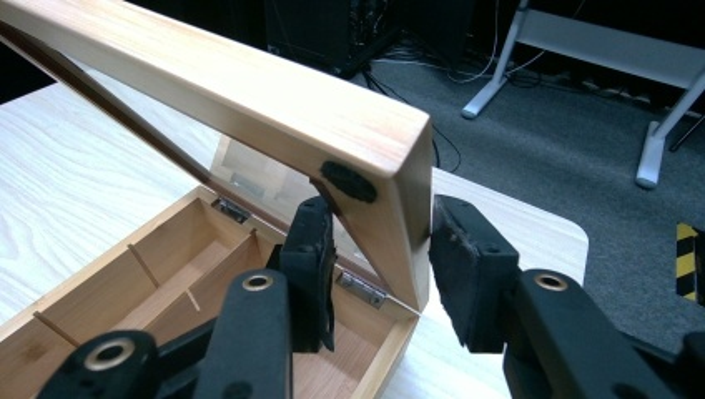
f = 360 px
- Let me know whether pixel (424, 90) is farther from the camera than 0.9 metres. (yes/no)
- yes
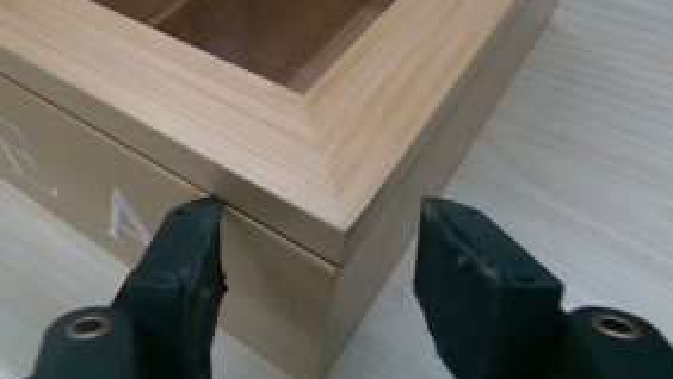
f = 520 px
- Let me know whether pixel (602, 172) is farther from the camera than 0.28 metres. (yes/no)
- no
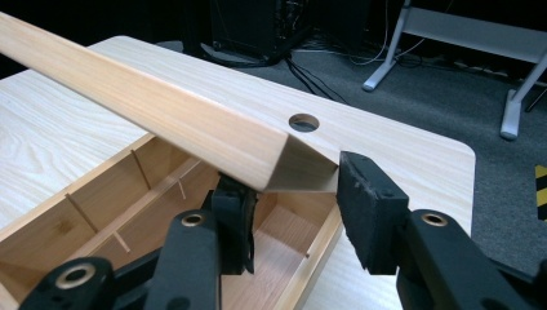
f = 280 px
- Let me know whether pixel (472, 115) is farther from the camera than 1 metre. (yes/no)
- yes
